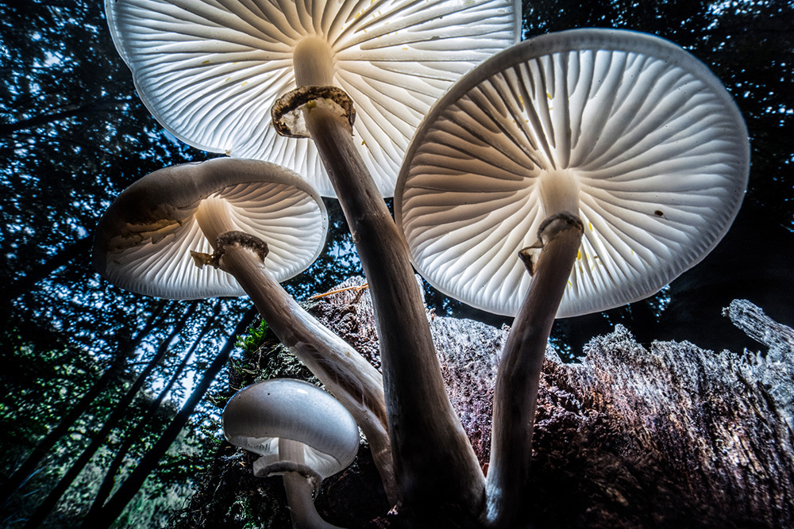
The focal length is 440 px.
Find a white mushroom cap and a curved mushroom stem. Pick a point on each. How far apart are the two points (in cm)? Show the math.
White mushroom cap: pixel (576, 162), depth: about 7.9 cm
Curved mushroom stem: pixel (397, 322), depth: about 7.0 cm
Difference across the image: about 4.2 cm
Depth difference = 7.9 - 7.0 = 0.9 cm
Total distance = sqrt(difference across the image^2 + depth difference^2) = sqrt(4.2^2 + 0.9^2) = 4.3 cm
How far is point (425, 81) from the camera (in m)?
0.101
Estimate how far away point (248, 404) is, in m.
0.073
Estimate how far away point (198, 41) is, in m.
0.094
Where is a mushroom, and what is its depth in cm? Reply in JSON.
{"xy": [240, 265], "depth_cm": 8.7}
